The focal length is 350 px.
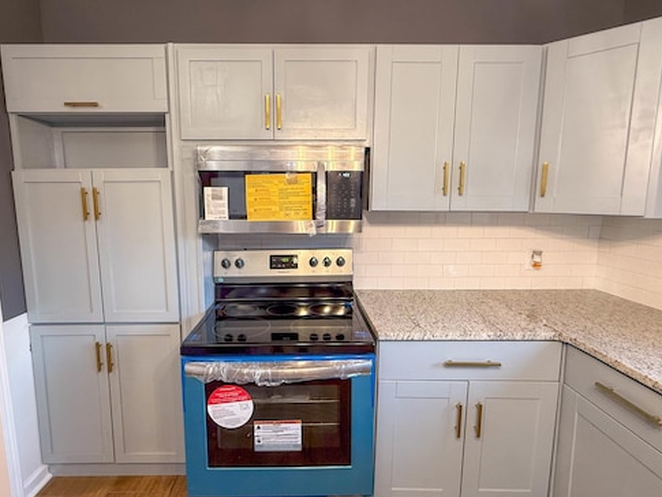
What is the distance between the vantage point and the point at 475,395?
1.60 m

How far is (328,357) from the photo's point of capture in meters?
1.41

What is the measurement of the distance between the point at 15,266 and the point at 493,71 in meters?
2.49

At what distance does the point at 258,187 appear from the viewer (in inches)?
63.8

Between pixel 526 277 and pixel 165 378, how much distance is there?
83.7 inches

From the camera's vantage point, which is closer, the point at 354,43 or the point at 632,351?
the point at 632,351

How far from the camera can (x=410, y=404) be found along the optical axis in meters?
1.59

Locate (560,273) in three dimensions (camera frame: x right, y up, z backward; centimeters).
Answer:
(135, -14, -221)

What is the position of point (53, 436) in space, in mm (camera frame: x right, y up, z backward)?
(-1460, -981, -1754)

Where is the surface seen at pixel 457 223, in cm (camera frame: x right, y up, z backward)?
(73, 15, -213)

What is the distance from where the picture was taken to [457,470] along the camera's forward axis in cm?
166

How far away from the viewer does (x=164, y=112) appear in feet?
5.25

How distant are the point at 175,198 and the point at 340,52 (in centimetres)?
105

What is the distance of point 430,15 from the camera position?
193 centimetres

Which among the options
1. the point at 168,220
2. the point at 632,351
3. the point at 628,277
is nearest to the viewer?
the point at 632,351

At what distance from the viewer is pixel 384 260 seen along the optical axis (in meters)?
2.12

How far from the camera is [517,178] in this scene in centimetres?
182

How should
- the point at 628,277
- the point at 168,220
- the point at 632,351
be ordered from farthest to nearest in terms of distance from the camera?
the point at 628,277, the point at 168,220, the point at 632,351

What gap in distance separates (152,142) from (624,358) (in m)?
2.34

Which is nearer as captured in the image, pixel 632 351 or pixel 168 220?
pixel 632 351

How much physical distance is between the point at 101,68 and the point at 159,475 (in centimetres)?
213

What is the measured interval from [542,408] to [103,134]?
102 inches

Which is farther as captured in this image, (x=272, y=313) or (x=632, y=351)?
(x=272, y=313)
